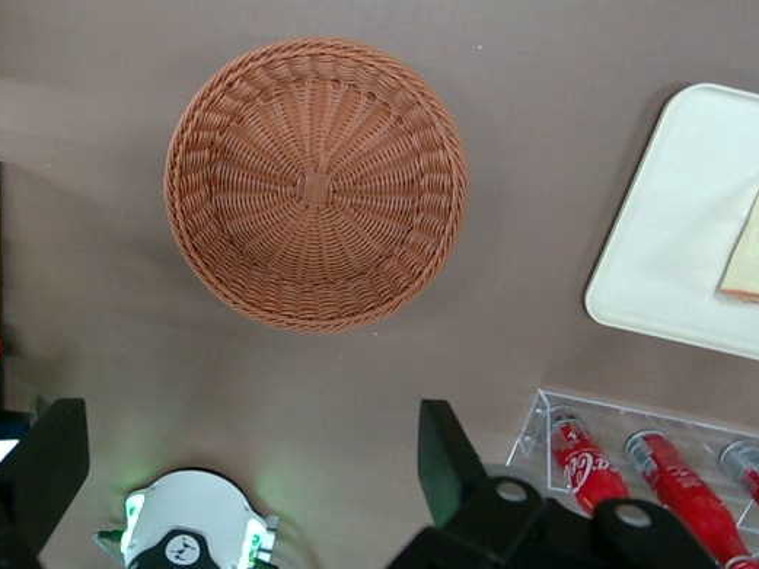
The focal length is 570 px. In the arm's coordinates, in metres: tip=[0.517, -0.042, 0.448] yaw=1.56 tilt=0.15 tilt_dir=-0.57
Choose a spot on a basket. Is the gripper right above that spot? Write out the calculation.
Basket: at (318, 182)
Going straight down, the gripper lands at: (318, 155)
Offset right in the image ≈ 0.000 m
Offset up in the image ≈ -0.028 m
Image right, in the arm's axes = (cos(yaw), sin(yaw)) = (cos(1.56), sin(1.56)) = (0.011, 1.000)
Image up, in the arm's axes = (-sin(yaw), cos(yaw)) = (-1.000, 0.011)
Move = offset right · image right + offset up · image up = 0.000 · (0.011, 1.000) + (-0.028) · (-1.000, 0.011) = (0.028, 0.000) m
New position = tip + move = (0.517, -0.042) + (0.028, 0.000) = (0.545, -0.042) m
Distance to move = √(0.028² + 0.000²) = 0.028 m
Lined up (within 0.02 m)? 0.028 ≥ 0.02, so no
